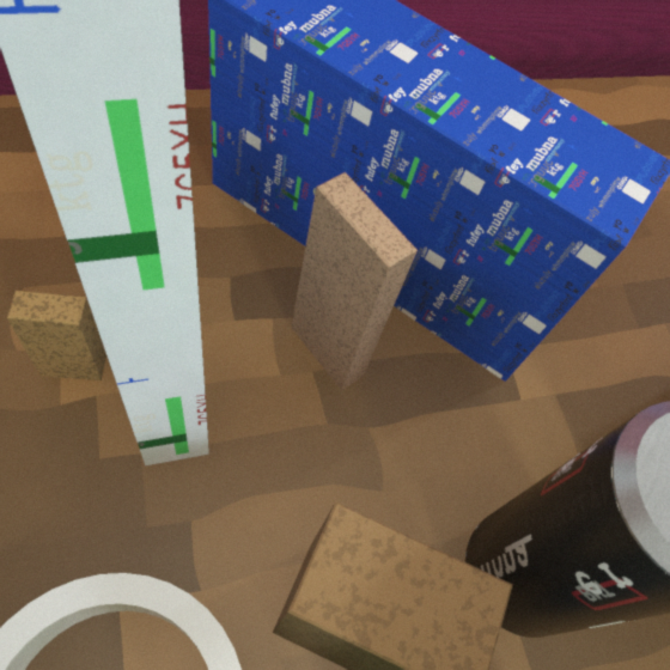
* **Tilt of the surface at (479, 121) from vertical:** 90 deg
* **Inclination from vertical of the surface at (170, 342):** 0 deg
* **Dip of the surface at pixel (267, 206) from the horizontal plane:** 90 deg
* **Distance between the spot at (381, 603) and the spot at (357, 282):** 112 mm
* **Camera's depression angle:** 61 deg
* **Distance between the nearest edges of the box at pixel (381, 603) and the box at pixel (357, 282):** 74 mm
